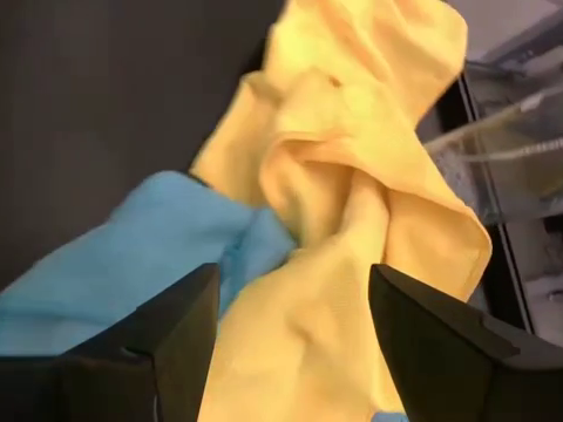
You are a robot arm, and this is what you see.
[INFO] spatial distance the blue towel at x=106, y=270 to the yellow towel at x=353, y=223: 117 mm
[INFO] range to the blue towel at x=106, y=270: 162 mm
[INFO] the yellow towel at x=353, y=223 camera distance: 188 mm
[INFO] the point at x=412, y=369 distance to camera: 83 mm
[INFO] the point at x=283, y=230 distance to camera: 205 mm
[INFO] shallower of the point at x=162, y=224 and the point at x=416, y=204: the point at x=162, y=224
